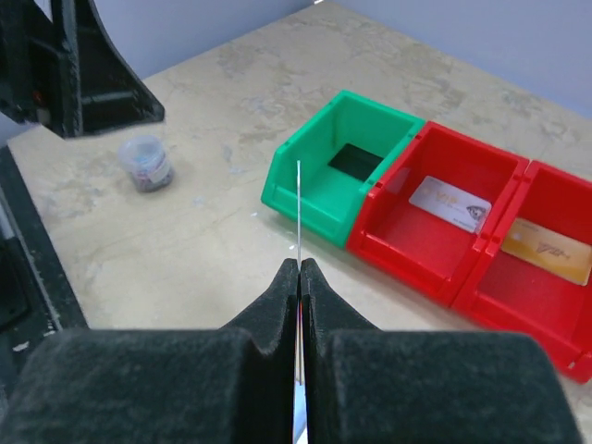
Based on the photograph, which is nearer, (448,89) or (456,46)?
(448,89)

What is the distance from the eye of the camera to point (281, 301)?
97 mm

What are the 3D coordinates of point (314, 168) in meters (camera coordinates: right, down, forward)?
(0.017, -0.078, 0.486)

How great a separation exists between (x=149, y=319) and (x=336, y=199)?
10.32 inches

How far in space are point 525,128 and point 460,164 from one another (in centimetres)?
17.9

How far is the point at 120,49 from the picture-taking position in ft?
2.119

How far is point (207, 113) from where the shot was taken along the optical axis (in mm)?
599

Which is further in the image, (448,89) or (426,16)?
(426,16)

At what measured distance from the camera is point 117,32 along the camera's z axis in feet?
2.061

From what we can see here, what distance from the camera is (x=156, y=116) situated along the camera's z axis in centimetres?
27.7

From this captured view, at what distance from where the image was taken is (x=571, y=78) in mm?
531

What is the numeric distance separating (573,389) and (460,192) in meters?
0.237

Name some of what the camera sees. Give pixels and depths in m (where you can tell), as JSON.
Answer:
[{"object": "white-grey card", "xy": [450, 204], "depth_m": 0.448}, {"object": "credit card", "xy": [298, 206]}, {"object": "bins", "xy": [416, 264], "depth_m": 0.360}, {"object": "gold card", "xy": [546, 251], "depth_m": 0.401}]

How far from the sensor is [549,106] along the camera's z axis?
0.552 m

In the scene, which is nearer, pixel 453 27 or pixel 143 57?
pixel 453 27

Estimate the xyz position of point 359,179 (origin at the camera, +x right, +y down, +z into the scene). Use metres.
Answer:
(0.076, -0.063, 0.485)

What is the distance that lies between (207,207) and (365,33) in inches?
19.59

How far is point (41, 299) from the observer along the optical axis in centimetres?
41.3
